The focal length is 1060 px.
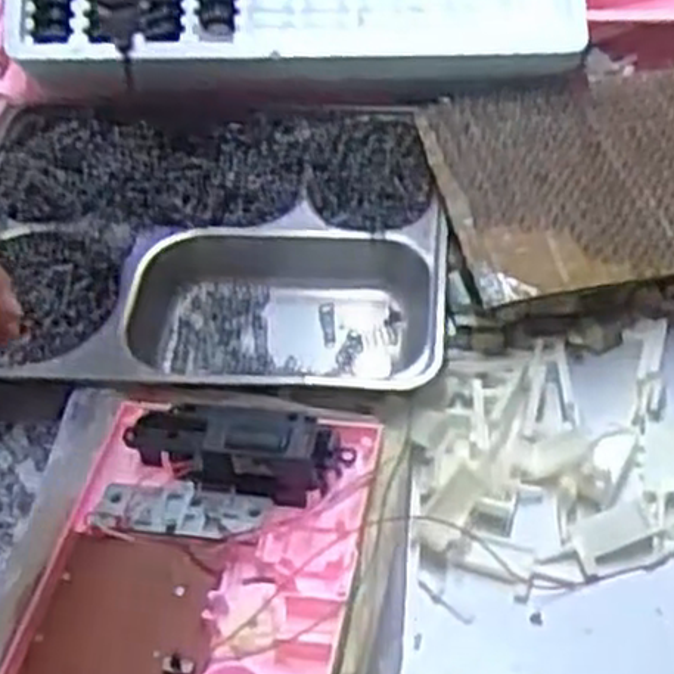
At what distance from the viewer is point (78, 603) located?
1.529 ft

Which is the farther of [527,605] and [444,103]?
[444,103]

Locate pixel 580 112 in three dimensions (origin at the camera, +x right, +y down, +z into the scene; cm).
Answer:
(14.7, -13.5, 62.2)

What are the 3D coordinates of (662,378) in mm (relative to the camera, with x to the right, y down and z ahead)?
(171, 22, 550)

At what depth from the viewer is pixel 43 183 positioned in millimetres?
619

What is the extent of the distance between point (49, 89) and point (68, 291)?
0.164 metres

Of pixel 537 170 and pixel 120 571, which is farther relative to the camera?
pixel 537 170

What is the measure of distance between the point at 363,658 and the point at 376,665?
12 mm

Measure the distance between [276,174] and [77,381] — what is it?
0.558 feet

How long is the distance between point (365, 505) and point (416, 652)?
71 mm

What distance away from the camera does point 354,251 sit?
1.972 feet

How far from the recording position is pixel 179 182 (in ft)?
2.035

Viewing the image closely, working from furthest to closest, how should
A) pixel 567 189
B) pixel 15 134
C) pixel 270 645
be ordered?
pixel 15 134, pixel 567 189, pixel 270 645

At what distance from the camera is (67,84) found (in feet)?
2.166

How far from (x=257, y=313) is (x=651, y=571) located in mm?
251

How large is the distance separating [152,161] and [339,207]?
0.381 feet

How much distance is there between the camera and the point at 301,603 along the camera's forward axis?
45.4 centimetres

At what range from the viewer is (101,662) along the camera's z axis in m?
0.446

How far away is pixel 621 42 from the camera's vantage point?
2.346 ft

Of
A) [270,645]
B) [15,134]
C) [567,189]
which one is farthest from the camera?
[15,134]

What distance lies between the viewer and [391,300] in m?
0.599

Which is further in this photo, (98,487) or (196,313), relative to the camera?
(196,313)

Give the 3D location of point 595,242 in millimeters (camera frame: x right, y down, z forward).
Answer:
(138, -50, 555)
